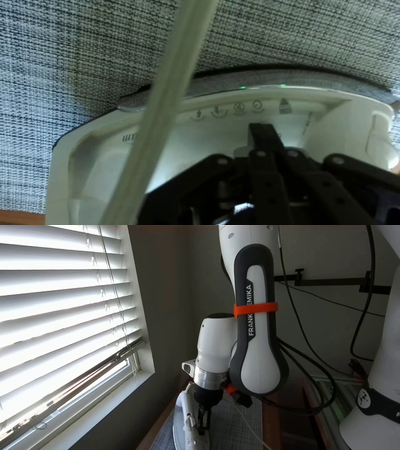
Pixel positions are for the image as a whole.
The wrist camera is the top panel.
Operator: How far away from the viewer does the surface at (381, 146) sit? Round it.
Robot: Maybe 16 cm.
Operator: How far away from the viewer does the iron at pixel (210, 139) sit? Round it.
Robot: Maybe 17 cm.
Operator: How far away from the viewer does the surface at (58, 32) sit? Round it.
Robot: Maybe 19 cm.
Operator: How far away from the viewer does the surface at (40, 25) sit? Round it.
Robot: Maybe 18 cm.
Operator: How far away from the viewer does the surface at (33, 160) sit? Round it.
Robot: Maybe 24 cm.
